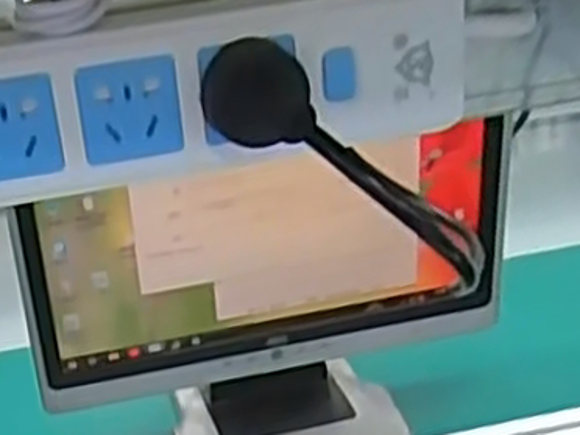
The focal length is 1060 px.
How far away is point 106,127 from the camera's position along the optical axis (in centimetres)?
36.3

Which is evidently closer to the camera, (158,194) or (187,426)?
(158,194)

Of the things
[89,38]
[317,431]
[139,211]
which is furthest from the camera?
[317,431]

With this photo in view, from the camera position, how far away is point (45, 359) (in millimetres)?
787

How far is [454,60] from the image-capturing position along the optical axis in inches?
15.29

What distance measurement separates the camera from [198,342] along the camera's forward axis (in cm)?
82.6

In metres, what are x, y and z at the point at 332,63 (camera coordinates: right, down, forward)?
(0.014, -0.053, 0.379)

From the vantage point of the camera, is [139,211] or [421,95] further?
[139,211]

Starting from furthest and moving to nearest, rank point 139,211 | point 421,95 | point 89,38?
point 139,211 → point 421,95 → point 89,38

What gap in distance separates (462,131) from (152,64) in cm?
48.2

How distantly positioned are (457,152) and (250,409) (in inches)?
10.43

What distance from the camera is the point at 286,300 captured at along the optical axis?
82.4 centimetres

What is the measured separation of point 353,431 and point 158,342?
173mm

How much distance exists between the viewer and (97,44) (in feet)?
1.165

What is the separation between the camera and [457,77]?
392mm

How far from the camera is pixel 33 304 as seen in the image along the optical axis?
0.767 metres

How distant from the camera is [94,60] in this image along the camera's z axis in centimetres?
35.5

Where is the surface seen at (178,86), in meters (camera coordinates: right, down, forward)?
(-0.039, -0.045, 0.365)

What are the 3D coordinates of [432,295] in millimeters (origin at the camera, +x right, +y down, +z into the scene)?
(115, 64, 876)

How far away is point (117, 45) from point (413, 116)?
11.0 cm

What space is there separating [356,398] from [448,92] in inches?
20.87

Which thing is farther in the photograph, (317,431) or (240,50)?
(317,431)

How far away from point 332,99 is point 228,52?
42 mm
